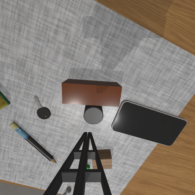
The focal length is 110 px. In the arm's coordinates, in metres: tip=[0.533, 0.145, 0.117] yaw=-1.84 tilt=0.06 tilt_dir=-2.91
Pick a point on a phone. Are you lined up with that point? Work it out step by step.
Phone: at (147, 123)
Spot straight below the gripper: (89, 108)
Offset right in the image ≈ 0.121 m
Offset up in the image ≈ -0.048 m
Image right, in the arm's axes = (cos(yaw), sin(yaw)) = (cos(-1.84), sin(-1.84)) = (-0.266, -0.964)
Image up, in the arm's axes = (-sin(yaw), cos(yaw)) = (0.964, -0.266)
Move = offset right × image right + offset up × image up = 0.121 × (-0.266, -0.964) + (-0.048) × (0.964, -0.266) = (-0.078, -0.104) m
Goal = tip + move = (0.533, 0.145) + (-0.078, -0.104) = (0.455, 0.041) m
Distance to move = √((-0.078)² + (-0.104)²) = 0.130 m
Lined up (within 0.02 m)? 0.130 ≥ 0.02, so no
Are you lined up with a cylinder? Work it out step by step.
Cylinder: at (93, 114)
Spot straight below the gripper: (89, 108)
Offset right in the image ≈ 0.006 m
Offset up in the image ≈ -0.010 m
Image right, in the arm's axes = (cos(yaw), sin(yaw)) = (cos(-1.84), sin(-1.84)) = (-0.266, -0.964)
Image up, in the arm's axes = (-sin(yaw), cos(yaw)) = (0.964, -0.266)
Move = offset right × image right + offset up × image up = 0.006 × (-0.266, -0.964) + (-0.010) × (0.964, -0.266) = (-0.011, -0.003) m
Goal = tip + move = (0.533, 0.145) + (-0.011, -0.003) = (0.522, 0.142) m
Distance to move = √((-0.011)² + (-0.003)²) = 0.011 m
Lined up (within 0.02 m)? 0.011 < 0.02, so yes
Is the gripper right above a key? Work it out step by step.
Key: at (42, 110)
Spot straight below the gripper: (89, 108)
Offset right in the image ≈ -0.098 m
Offset up in the image ≈ -0.018 m
Image right, in the arm's axes = (cos(yaw), sin(yaw)) = (cos(-1.84), sin(-1.84)) = (-0.266, -0.964)
Image up, in the arm's axes = (-sin(yaw), cos(yaw)) = (0.964, -0.266)
Move = offset right × image right + offset up × image up = -0.098 × (-0.266, -0.964) + (-0.018) × (0.964, -0.266) = (0.009, 0.099) m
Goal = tip + move = (0.533, 0.145) + (0.009, 0.099) = (0.542, 0.244) m
Distance to move = √(0.009² + 0.099²) = 0.099 m
Lined up (within 0.02 m)? 0.099 ≥ 0.02, so no
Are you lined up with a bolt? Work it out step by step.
Bolt: at (67, 190)
Spot straight below the gripper: (89, 108)
Offset right in the image ≈ -0.064 m
Offset up in the image ≈ -0.250 m
Image right, in the arm's axes = (cos(yaw), sin(yaw)) = (cos(-1.84), sin(-1.84)) = (-0.266, -0.964)
Image up, in the arm's axes = (-sin(yaw), cos(yaw)) = (0.964, -0.266)
Move = offset right × image right + offset up × image up = -0.064 × (-0.266, -0.964) + (-0.250) × (0.964, -0.266) = (-0.224, 0.128) m
Goal = tip + move = (0.533, 0.145) + (-0.224, 0.128) = (0.309, 0.273) m
Distance to move = √((-0.224)² + 0.128²) = 0.258 m
Lined up (within 0.02 m)? 0.258 ≥ 0.02, so no
